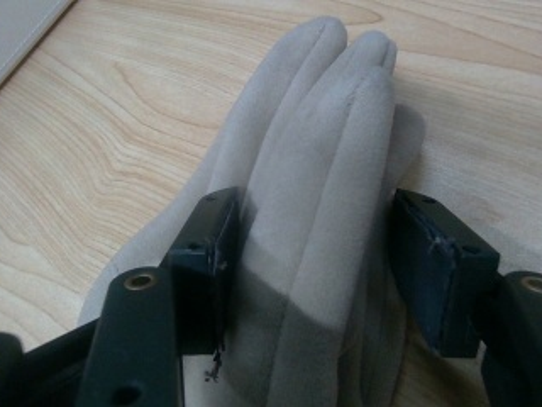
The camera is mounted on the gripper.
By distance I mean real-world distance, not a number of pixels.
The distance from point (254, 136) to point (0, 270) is 13.8 cm.
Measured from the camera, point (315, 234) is 7.6 cm away.
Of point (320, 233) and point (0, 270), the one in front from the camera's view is point (320, 233).
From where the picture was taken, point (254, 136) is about 10.6 cm away.
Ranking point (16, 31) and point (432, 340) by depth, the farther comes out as point (16, 31).
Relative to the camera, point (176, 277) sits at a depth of 7.0 cm.
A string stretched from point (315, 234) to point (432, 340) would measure 3.2 cm.
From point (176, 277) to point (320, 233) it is 3.0 cm.
